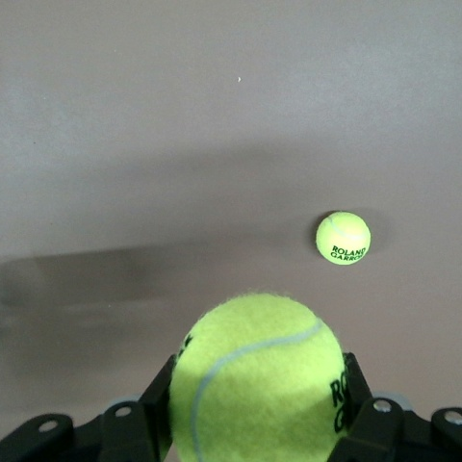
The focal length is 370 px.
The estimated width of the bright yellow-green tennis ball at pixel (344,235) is 66 millimeters.
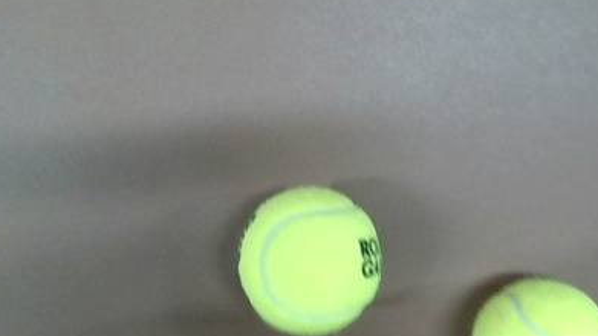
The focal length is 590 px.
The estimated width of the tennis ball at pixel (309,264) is 62 millimeters.
